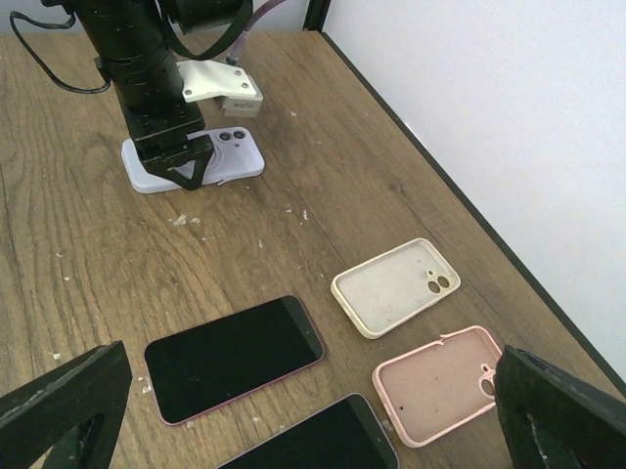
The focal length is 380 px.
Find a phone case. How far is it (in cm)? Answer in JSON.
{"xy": [392, 287], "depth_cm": 42.2}
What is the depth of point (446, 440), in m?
0.346
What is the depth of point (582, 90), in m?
0.415
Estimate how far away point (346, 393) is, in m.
0.346
